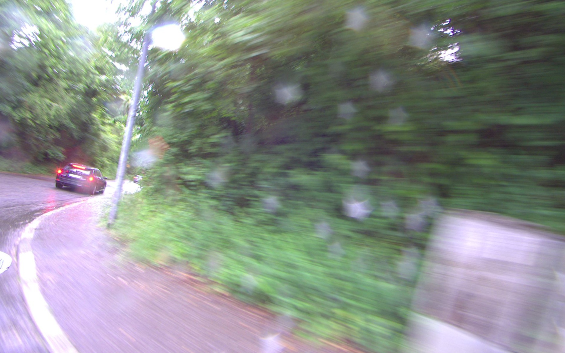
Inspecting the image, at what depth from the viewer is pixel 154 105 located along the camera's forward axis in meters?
8.19

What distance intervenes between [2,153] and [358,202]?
25212 mm

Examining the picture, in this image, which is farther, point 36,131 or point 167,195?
point 36,131

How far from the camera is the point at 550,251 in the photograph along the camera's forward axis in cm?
193

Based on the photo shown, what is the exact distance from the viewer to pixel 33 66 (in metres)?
15.4

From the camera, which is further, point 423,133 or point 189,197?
point 189,197

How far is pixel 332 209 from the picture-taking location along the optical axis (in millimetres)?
4002

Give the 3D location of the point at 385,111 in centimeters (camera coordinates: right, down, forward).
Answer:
(121, -83, 343)

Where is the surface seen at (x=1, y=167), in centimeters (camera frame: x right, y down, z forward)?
(-1635, -93, 1683)

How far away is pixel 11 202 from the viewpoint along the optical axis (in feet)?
28.7

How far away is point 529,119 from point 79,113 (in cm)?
2832

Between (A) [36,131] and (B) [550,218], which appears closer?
(B) [550,218]

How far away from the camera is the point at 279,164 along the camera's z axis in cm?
464

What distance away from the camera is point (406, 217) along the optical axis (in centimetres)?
335

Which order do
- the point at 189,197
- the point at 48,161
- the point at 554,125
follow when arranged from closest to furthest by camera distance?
the point at 554,125 < the point at 189,197 < the point at 48,161

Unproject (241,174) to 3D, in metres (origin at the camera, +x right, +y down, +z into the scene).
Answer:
(-0.77, -0.17, 5.21)

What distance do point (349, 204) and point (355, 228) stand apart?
0.49 metres

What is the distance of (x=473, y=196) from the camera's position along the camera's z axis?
10.2ft

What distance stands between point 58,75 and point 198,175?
18651 mm

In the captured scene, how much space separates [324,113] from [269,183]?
1561mm

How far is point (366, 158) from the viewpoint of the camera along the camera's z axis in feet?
12.9

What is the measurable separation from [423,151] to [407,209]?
668 mm

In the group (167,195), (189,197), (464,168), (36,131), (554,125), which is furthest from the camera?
(36,131)
